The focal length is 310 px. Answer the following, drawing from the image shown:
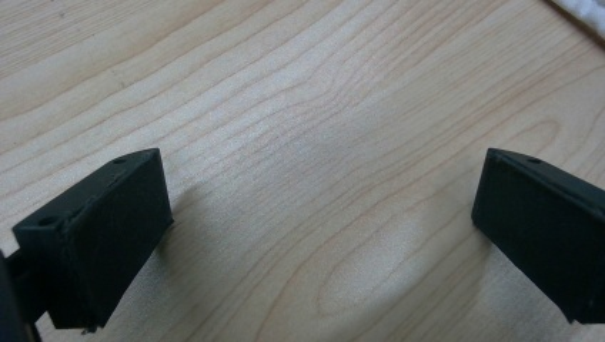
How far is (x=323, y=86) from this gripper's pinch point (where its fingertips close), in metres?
0.028

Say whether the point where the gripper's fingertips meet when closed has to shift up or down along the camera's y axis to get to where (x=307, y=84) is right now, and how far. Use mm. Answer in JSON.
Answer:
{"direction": "up", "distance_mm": 27}

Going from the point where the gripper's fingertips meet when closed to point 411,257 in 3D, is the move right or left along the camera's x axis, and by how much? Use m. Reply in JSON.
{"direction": "right", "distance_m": 0.028}

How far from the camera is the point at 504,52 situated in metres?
0.121

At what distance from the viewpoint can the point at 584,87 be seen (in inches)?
4.54

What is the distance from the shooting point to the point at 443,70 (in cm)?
11.7

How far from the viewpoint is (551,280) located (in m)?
0.060

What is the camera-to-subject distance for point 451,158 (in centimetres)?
10.4

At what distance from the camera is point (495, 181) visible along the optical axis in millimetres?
72

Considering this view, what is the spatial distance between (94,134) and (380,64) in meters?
0.105

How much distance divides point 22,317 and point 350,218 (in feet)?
0.250

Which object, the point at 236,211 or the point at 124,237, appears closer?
the point at 124,237

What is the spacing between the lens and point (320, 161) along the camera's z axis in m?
0.103

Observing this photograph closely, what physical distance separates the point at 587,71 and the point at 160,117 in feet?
0.526

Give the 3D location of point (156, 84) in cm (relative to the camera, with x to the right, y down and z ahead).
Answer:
(-5.4, -3.2, 11.3)

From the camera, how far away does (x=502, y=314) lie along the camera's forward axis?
0.086 m

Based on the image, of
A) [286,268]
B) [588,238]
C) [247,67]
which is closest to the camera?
[588,238]

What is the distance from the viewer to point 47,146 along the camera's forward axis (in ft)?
0.339

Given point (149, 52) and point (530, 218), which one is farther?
point (149, 52)

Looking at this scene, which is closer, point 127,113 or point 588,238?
point 588,238

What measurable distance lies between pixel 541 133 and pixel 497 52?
1.45 inches

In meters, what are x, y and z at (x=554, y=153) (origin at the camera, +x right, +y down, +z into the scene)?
(0.086, -0.006, 0.105)

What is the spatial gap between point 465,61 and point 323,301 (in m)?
0.103

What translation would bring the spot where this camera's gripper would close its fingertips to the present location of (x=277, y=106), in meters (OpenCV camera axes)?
(-0.014, -0.019, 0.003)

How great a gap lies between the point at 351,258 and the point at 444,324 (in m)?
0.031

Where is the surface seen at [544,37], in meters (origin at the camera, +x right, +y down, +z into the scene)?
(0.098, -0.054, 0.124)

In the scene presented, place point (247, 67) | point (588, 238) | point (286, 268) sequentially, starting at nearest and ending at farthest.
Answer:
1. point (588, 238)
2. point (286, 268)
3. point (247, 67)
